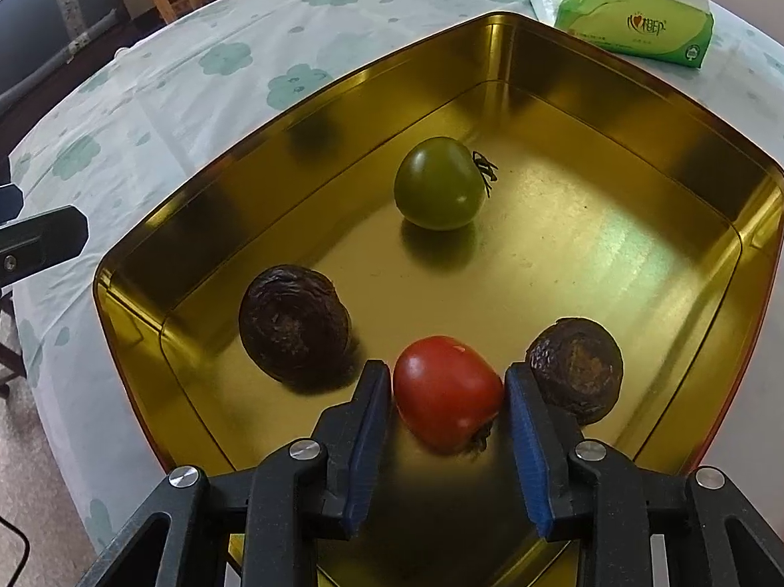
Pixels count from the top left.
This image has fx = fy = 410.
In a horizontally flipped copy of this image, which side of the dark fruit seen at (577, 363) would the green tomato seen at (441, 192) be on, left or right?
right
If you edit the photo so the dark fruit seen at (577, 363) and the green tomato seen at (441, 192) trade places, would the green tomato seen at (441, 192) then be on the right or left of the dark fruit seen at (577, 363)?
right
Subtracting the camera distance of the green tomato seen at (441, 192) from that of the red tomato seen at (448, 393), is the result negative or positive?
negative
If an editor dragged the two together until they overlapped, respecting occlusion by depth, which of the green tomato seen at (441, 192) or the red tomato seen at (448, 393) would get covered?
the green tomato
